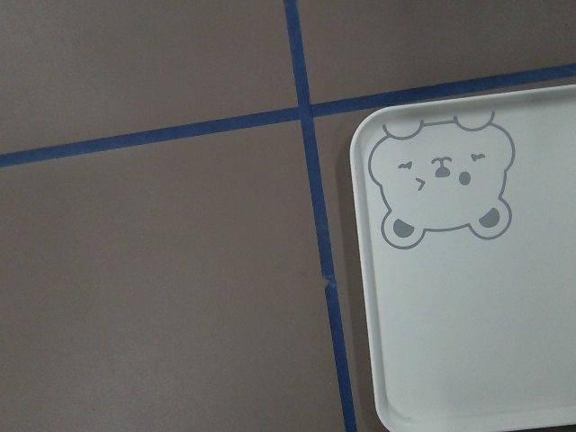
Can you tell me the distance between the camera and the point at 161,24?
32.6cm

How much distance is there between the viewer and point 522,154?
0.325m

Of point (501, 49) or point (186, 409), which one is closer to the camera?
point (501, 49)

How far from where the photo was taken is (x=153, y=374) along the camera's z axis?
13.92 inches

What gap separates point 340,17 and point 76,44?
209mm

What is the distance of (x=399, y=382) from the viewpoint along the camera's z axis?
0.344 meters

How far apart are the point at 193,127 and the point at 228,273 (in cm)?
12.1

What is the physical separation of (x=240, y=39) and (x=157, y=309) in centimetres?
22.8

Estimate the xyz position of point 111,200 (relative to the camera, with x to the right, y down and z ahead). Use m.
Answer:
(-0.144, -0.015, 0.341)

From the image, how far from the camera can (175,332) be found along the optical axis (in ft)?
1.146

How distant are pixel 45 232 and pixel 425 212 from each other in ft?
1.016

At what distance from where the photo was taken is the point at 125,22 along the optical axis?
32.7 cm

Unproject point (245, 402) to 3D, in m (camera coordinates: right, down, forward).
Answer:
(-0.036, 0.156, 0.353)

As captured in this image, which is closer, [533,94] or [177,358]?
[533,94]

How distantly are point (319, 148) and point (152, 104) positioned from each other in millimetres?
137

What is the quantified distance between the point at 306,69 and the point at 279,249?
14.3cm

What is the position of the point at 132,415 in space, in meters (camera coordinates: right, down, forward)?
(-0.133, 0.169, 0.358)

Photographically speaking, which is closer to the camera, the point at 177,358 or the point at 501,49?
the point at 501,49

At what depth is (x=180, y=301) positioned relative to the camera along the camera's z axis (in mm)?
347

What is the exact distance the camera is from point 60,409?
359 mm

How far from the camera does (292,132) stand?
331mm
